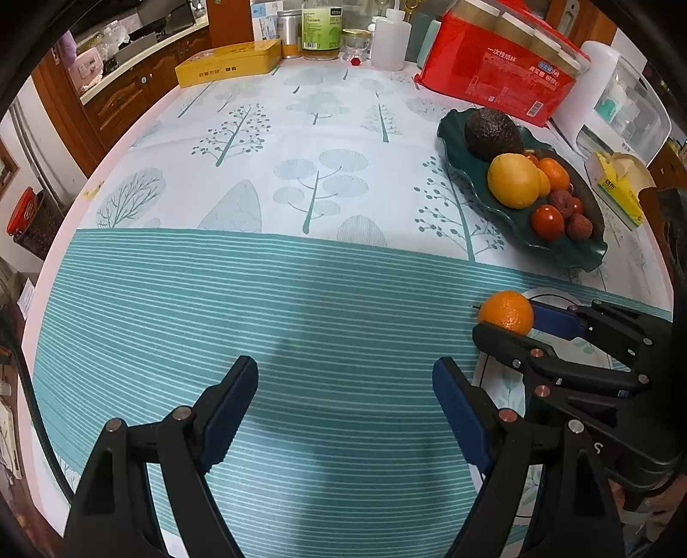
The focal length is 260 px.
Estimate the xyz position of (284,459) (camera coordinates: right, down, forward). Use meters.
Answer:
(-0.032, 0.094, 0.124)

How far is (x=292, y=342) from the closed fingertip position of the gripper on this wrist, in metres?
0.036

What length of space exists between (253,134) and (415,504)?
0.340m

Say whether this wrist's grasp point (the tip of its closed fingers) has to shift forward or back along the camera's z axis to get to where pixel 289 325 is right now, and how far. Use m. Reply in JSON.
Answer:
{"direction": "forward", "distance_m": 0.025}

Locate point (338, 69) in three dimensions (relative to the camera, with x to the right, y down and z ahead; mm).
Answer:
(-6, -366, 323)

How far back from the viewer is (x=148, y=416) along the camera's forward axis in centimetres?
12.3

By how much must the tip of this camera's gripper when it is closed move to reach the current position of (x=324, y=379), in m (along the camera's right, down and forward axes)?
(-0.009, 0.016, 0.014)

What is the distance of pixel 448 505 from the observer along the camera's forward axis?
0.375ft

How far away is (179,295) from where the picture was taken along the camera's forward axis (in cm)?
15.7

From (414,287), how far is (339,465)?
0.121 meters

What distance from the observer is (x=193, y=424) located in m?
0.065

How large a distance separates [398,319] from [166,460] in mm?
143

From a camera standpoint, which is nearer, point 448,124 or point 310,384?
point 310,384

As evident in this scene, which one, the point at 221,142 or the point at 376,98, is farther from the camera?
the point at 376,98

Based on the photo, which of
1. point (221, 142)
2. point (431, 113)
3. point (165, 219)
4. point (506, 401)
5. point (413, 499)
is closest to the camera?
point (413, 499)

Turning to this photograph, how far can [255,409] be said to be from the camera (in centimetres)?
13.4

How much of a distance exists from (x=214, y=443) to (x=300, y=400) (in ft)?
0.251

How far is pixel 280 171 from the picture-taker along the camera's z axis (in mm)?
207

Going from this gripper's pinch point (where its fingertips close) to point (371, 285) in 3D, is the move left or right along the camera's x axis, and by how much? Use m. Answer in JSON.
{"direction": "right", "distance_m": 0.019}

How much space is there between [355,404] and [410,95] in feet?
1.272

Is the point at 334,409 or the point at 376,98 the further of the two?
the point at 376,98

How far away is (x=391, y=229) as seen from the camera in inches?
7.44

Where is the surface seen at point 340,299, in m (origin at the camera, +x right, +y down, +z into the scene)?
(-0.001, 0.006, 0.165)

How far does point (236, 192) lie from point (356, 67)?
1.152ft

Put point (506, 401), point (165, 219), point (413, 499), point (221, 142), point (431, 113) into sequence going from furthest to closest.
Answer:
point (431, 113) → point (221, 142) → point (165, 219) → point (506, 401) → point (413, 499)

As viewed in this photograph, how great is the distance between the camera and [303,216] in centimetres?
18.8

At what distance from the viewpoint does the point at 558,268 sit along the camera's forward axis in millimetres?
192
